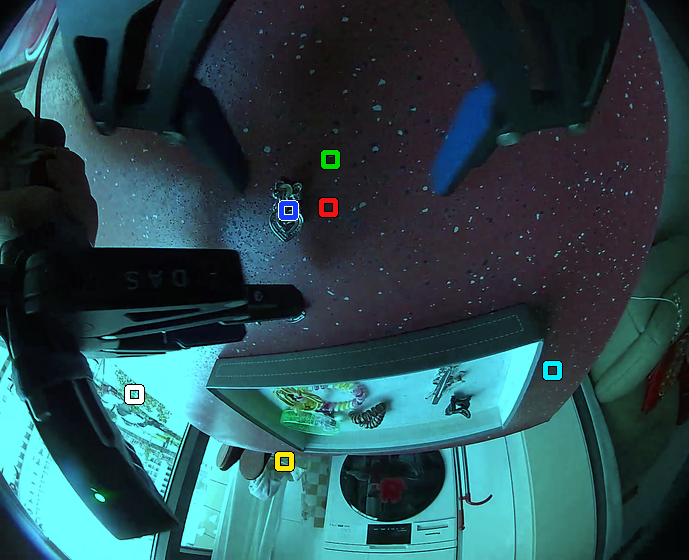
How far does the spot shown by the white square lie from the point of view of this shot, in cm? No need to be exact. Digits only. 280
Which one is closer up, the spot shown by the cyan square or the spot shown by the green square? spot shown by the green square
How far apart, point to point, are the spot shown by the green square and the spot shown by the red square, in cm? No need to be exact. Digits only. 3
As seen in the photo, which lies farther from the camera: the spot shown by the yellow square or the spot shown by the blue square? spot shown by the yellow square
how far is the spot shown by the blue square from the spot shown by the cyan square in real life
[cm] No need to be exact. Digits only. 34
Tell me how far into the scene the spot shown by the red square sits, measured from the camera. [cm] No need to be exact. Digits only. 14
